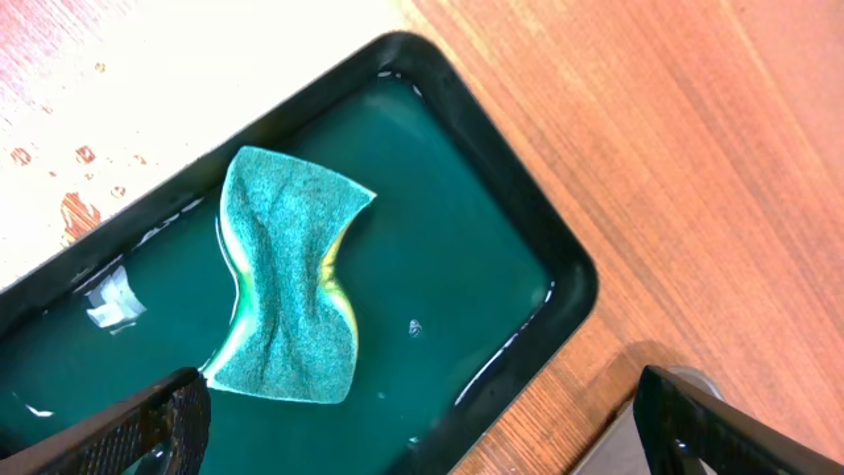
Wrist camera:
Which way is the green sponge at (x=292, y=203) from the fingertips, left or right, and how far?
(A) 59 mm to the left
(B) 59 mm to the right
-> A
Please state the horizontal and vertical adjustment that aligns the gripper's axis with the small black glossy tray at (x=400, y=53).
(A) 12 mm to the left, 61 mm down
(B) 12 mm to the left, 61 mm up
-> B
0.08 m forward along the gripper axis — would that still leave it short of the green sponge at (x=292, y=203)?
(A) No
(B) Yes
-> B
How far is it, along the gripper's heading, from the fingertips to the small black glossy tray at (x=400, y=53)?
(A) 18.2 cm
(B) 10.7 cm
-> A
